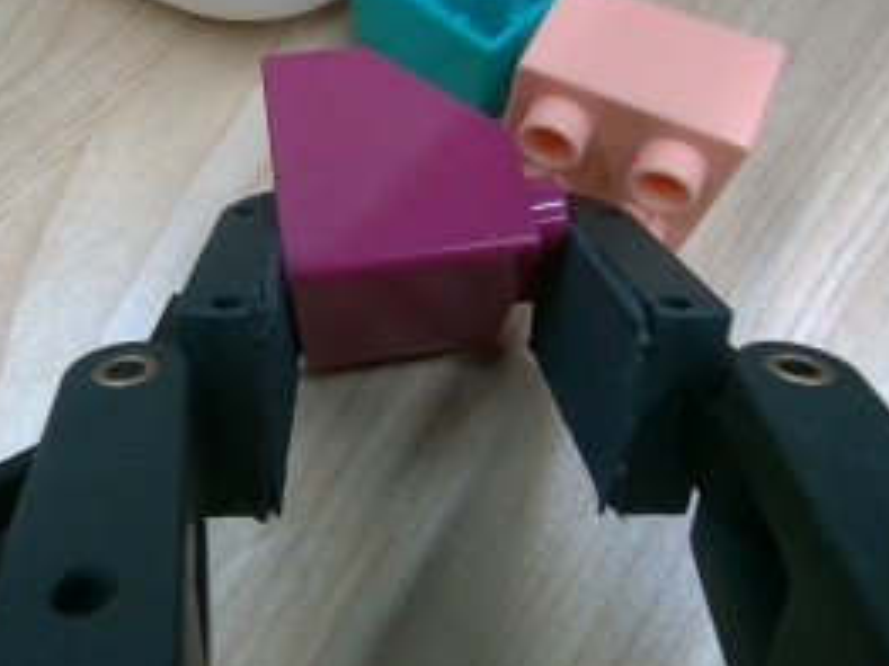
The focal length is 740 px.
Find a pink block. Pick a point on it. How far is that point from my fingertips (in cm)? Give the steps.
Where the fingertips would meet: at (406, 249), depth ≈ 10.8 cm
Pink block: at (640, 92), depth ≈ 9.6 cm
Ahead = object depth − fingertip depth = 9.6 − 10.8 = -1.2 cm
Right of the fingertips ≈ 3.0 cm
Down from the fingertips ≈ -2.0 cm
Total distance = √(ahead² + right² + down²) = √((-1.2)² + 3.0² + (-2.0)²) = 3.8 cm
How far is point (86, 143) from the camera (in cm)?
13.3
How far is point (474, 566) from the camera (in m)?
0.10
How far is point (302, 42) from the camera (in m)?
0.14
